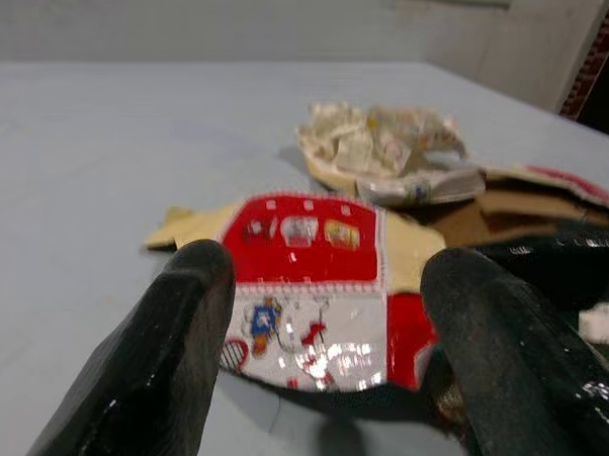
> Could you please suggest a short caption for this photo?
Gripper reaching toward crumpled packaging
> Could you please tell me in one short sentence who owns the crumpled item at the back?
I'm sorry, but the photo can't show who owns it.
> What is the depth value of pixel (x=305, y=362)?
Pixel (x=305, y=362) lies at roughly 0.154 m from the camera.
> Can you tell if pixel (x=439, y=161) is closer to the camera than pixel (x=446, y=441)? (Y/N)
N
> Report the depth value at the carton @ (x=308, y=291).
From where the picture was taken, the carton @ (x=308, y=291) is about 0.179 m away.
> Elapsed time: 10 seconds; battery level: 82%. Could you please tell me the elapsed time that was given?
10 seconds
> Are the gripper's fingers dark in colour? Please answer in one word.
Yes
